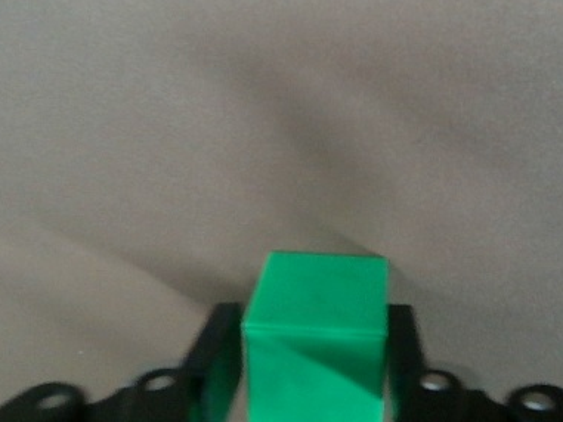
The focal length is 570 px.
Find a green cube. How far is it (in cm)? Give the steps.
Location: (314, 347)
Endpoints: (243, 343), (385, 349)
Size in pixels = √((385 - 243)² + (349 - 343)²) = 142 px
True size ≈ 3.3 cm
Depth = focal length × true size / size in pixels = 570 × 3.3 / 142 = 13.2 cm
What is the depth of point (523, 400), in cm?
10.9
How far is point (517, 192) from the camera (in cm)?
15.4
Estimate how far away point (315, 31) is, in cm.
14.3
